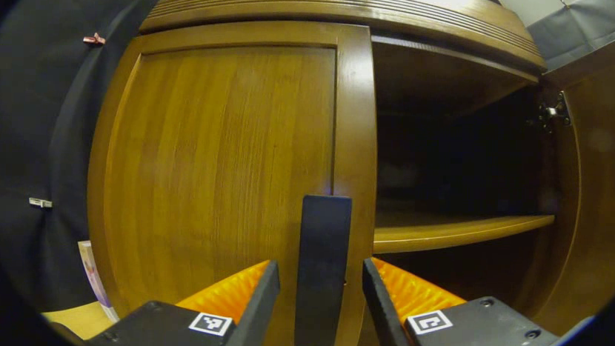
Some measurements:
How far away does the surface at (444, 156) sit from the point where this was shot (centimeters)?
Looks like 49.2 centimeters.
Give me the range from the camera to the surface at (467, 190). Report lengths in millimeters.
I'd say 411 millimeters.
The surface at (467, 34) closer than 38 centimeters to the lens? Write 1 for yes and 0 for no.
1
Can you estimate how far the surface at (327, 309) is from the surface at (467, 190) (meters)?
Estimated: 0.429 meters.
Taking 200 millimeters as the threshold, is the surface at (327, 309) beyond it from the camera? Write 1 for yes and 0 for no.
0
